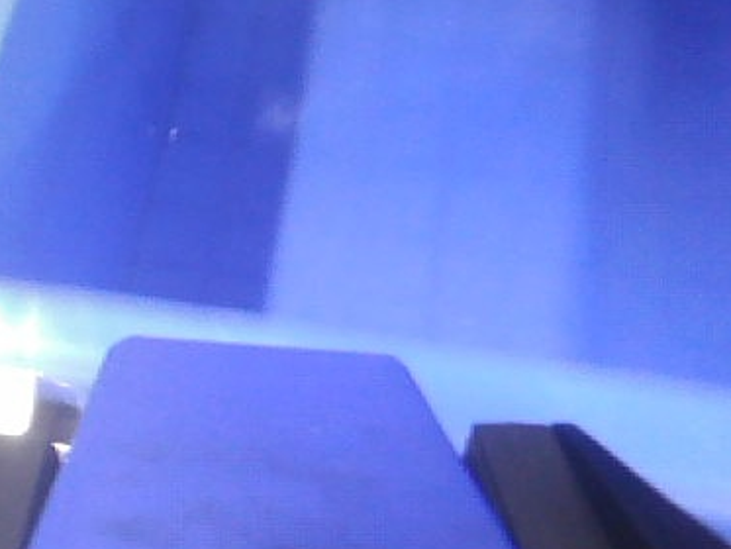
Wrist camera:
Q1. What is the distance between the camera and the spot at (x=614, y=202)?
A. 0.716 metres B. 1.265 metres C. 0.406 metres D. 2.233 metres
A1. C.

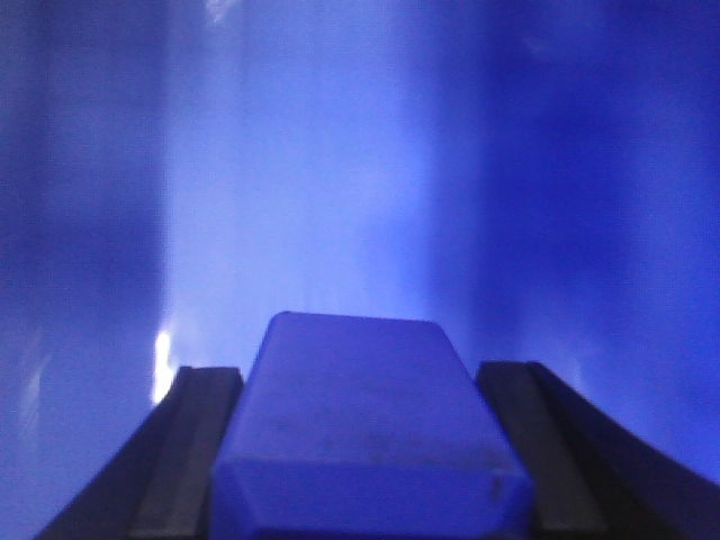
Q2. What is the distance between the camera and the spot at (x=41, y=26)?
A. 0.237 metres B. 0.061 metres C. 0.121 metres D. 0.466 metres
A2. A.

